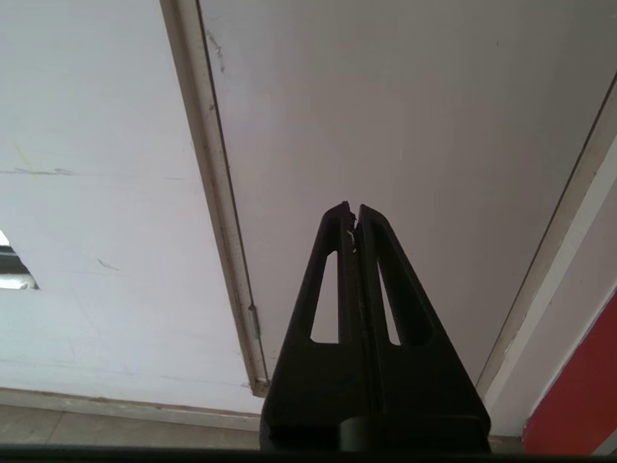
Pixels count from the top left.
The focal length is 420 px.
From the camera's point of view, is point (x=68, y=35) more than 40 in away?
No
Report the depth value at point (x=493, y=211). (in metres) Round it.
Somewhere near 0.64 m.
